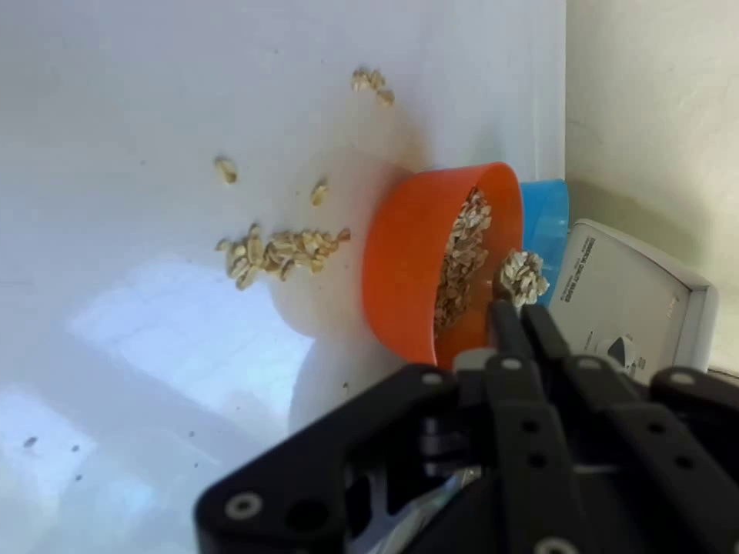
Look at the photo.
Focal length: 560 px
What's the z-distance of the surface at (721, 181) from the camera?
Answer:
58.3 centimeters
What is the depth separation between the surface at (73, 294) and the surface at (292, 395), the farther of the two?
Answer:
9.3 centimeters
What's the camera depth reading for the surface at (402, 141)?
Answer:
28.6 centimeters
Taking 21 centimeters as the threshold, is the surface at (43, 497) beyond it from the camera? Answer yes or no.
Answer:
no
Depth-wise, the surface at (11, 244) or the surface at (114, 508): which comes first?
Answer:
the surface at (11, 244)
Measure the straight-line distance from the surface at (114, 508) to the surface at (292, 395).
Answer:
8.4 centimeters
